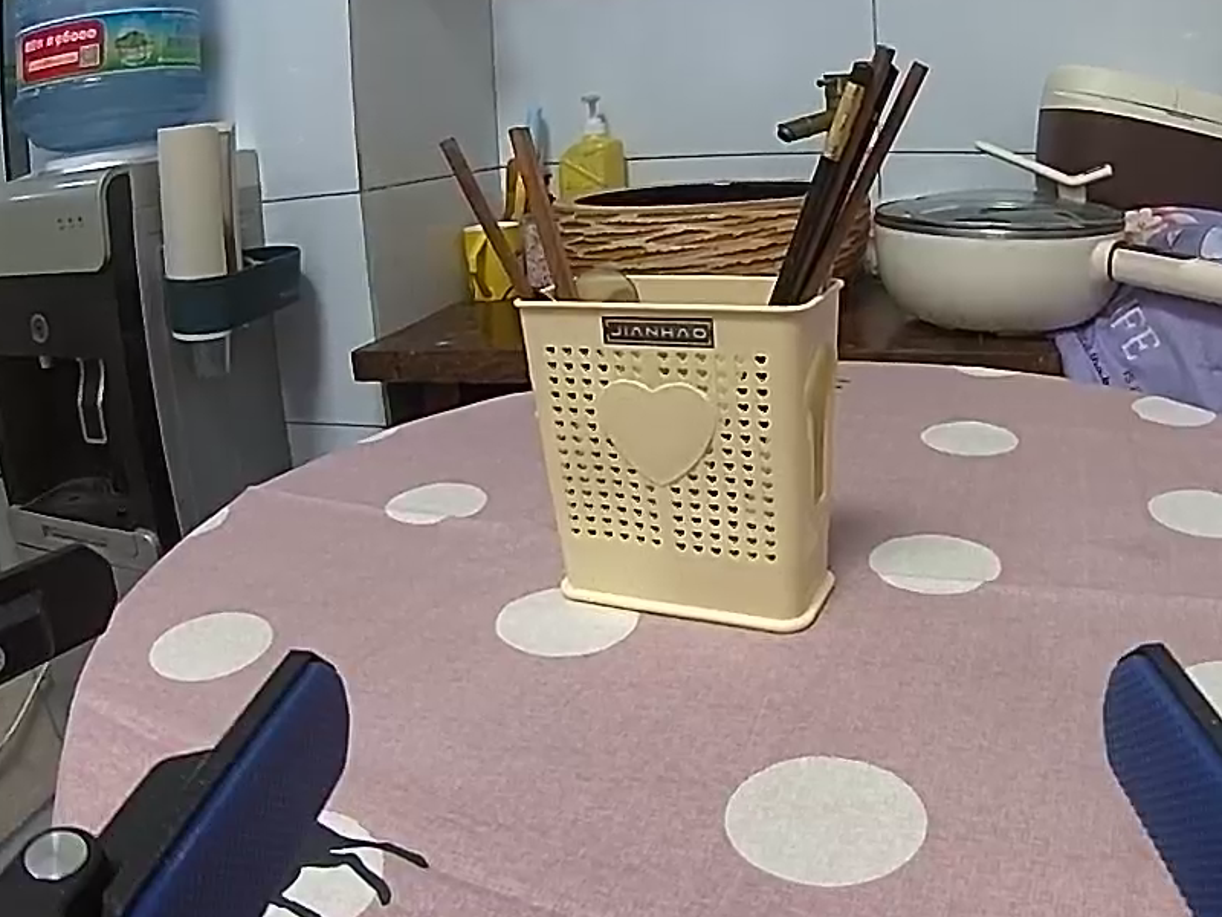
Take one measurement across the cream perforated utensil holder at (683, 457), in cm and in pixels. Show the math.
True span ≈ 17.0 cm
Edges: (669, 613), (680, 275)
Apparent span = √((680 - 669)² + (613 - 275)²) = 338 px
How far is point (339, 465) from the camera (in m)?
0.685
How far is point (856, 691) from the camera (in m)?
0.384
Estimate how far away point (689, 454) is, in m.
0.426
